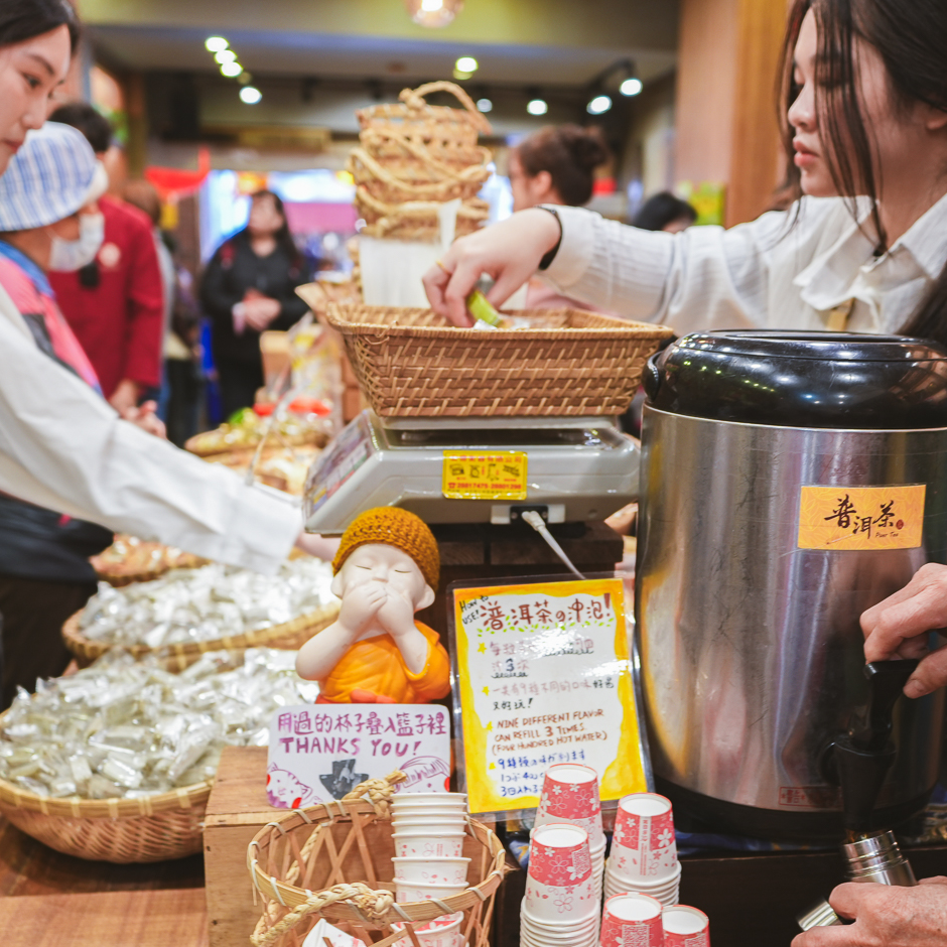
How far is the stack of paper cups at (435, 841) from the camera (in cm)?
91.4
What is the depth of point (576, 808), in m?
0.892
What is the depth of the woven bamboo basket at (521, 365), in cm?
116.9
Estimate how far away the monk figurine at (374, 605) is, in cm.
108.7
